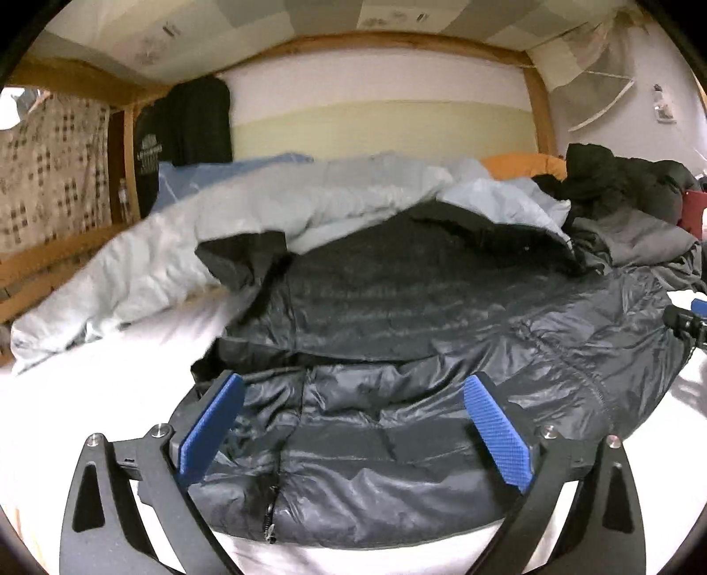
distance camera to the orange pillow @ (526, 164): 82.9cm
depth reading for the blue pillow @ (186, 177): 84.8cm
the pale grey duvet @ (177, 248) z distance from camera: 54.3cm
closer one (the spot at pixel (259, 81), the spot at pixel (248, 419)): The spot at pixel (248, 419)
